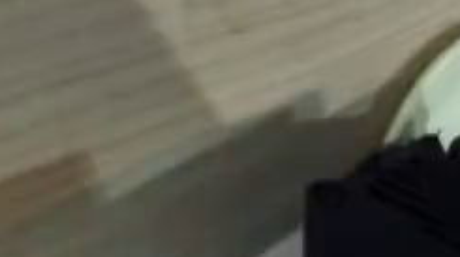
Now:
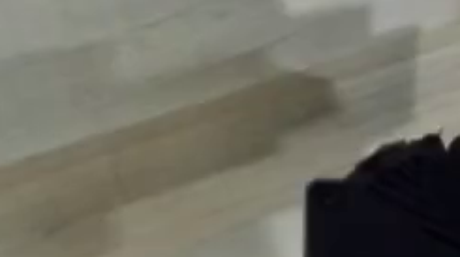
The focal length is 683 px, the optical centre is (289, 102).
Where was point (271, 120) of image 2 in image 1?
[131, 9]
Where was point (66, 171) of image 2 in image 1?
out of view
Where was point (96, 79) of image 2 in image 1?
out of view
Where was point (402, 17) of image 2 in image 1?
out of view
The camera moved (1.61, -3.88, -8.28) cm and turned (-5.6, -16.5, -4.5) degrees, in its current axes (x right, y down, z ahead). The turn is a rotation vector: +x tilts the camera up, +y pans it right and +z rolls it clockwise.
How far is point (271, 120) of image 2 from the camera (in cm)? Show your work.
Match in image 1: (131, 9)
Lens distortion: small
Corrected for the turn = (131, 9) rotated by (5.6, 16.5, 4.5) degrees = (340, -62)
Disparity in y = -62 − 120 = -182 px
Pixels from centre = -62 − 102 = -164 px
Depth = (focal length × move down − pixels from centre × move ahead) / disparity = (683 × (-3.88) − (-164) × (-8.28)) / (-182) = (-2650.04 − 1357.92) / (-182) = -4007.96 / (-182) = 22.0 cm
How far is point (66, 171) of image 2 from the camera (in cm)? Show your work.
Match in image 1: out of view, so can't triangulate
Estimated depth ≈ 19.5 cm
